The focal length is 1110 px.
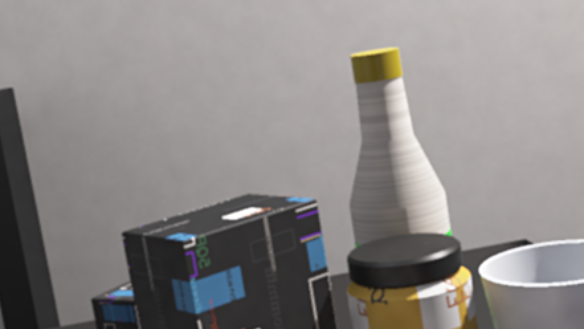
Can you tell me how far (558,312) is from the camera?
22.72 inches

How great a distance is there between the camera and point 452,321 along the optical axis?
59.9 centimetres

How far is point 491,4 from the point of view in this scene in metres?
2.900

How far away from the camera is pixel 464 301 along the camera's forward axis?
60.5 cm

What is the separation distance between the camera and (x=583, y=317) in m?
0.576

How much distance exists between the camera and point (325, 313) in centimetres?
61.8

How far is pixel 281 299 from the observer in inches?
23.57

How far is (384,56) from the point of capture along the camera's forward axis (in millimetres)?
676

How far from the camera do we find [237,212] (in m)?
0.608
